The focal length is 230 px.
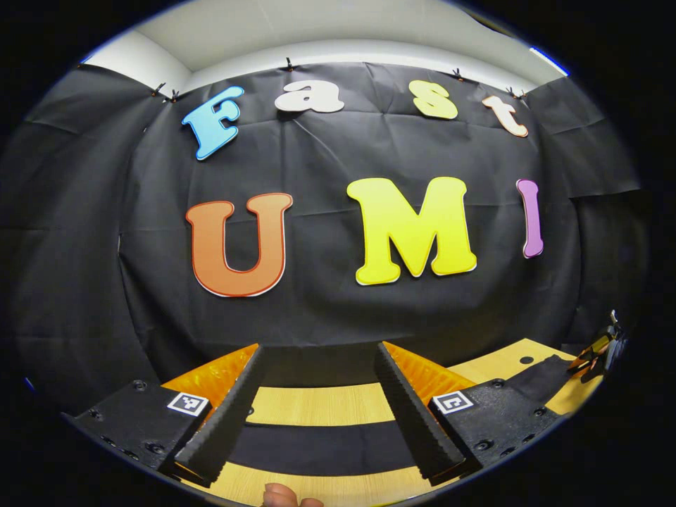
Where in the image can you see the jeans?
(318, 447)

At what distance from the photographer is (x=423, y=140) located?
606 millimetres

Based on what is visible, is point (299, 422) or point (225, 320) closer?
point (299, 422)

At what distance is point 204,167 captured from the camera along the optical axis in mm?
585

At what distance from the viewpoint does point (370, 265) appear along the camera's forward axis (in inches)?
22.54

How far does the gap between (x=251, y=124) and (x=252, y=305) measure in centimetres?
64.9

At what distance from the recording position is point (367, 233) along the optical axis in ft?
1.883

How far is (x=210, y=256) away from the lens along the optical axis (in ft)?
1.814

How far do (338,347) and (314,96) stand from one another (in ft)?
3.025

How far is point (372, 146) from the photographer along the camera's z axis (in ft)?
1.955

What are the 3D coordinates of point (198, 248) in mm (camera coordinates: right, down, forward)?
(-393, -19, 552)

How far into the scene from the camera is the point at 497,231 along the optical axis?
59.8 centimetres

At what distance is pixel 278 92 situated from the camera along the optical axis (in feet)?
1.946

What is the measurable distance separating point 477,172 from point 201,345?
3.553ft

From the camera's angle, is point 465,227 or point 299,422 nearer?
point 299,422

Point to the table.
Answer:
(318, 405)

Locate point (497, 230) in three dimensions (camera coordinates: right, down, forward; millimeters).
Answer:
(521, -87, 598)

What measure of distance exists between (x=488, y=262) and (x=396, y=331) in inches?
14.77
